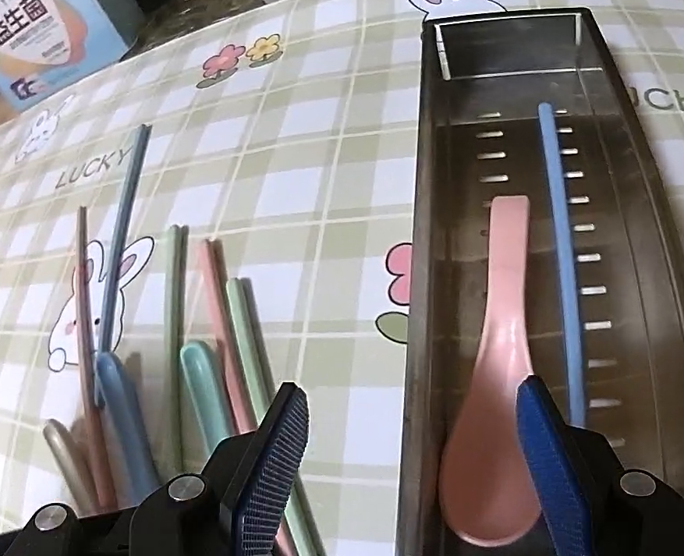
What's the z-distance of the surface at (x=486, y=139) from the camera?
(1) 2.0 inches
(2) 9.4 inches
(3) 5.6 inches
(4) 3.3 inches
2
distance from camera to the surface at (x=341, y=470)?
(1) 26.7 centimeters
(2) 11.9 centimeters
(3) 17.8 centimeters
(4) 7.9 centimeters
3
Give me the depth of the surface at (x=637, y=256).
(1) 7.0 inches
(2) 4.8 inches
1
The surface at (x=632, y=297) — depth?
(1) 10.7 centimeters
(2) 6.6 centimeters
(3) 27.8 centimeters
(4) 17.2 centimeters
4
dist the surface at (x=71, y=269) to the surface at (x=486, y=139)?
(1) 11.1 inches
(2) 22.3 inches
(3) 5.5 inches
1
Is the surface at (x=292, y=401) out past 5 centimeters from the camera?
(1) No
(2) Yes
2
